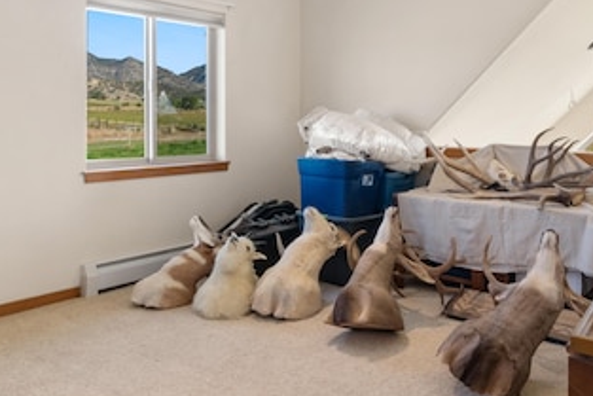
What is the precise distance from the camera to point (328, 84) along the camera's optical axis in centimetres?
499

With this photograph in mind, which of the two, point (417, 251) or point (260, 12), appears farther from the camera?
point (260, 12)

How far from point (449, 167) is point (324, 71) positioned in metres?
1.56

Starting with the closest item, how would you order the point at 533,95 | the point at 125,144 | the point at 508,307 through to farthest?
the point at 508,307, the point at 125,144, the point at 533,95

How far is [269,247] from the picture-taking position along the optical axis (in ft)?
14.0

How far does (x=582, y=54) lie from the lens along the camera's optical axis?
15.9 feet

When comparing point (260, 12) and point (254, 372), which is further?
point (260, 12)

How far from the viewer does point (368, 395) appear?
246 centimetres

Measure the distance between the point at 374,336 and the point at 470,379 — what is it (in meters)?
0.79

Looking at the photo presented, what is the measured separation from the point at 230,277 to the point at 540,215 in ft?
5.93

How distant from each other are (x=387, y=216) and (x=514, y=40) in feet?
5.29

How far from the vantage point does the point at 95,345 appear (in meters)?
2.99

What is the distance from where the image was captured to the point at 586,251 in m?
3.22

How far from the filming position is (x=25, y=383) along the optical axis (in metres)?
2.57

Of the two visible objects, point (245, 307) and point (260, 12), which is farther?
point (260, 12)

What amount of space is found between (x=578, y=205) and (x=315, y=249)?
1523 millimetres

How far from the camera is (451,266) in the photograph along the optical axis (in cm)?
359

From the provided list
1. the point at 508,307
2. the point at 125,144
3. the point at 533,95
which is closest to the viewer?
the point at 508,307

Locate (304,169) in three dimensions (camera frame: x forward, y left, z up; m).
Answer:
(4.19, -0.05, 0.21)

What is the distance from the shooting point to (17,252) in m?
3.45

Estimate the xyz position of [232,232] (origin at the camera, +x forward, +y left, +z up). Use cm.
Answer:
(405, 44, -22)

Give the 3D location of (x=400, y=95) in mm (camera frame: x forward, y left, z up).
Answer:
(4584, -816, 807)

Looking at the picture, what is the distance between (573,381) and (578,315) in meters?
2.71
